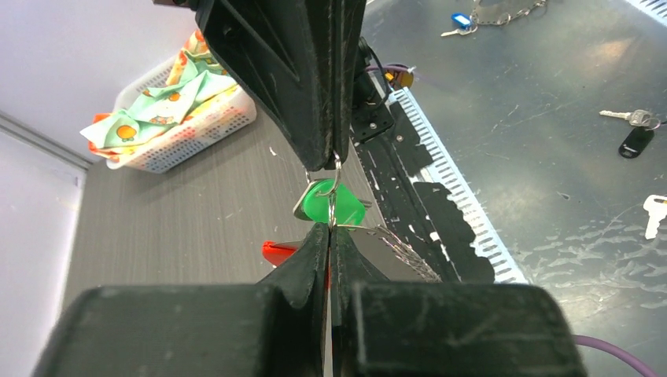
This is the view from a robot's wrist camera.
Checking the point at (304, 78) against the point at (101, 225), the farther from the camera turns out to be the point at (101, 225).
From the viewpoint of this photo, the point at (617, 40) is 48.6 cm away.
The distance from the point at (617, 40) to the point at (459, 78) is 21.7 cm.
